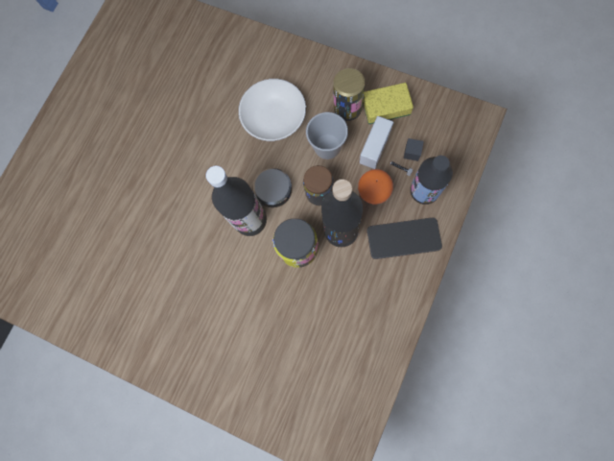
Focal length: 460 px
The depth of the bottle located at (x=342, y=214) is 79.8 centimetres.
The depth of the can located at (x=272, y=187) is 101.6 centimetres.
The depth of the sponge located at (x=388, y=103) is 104.0 centimetres.
The depth of the spot at (x=206, y=360) is 97.8 centimetres.
The depth of the cup located at (x=326, y=134) is 106.8 centimetres.
The depth of the spot at (x=556, y=78) is 171.4 centimetres.
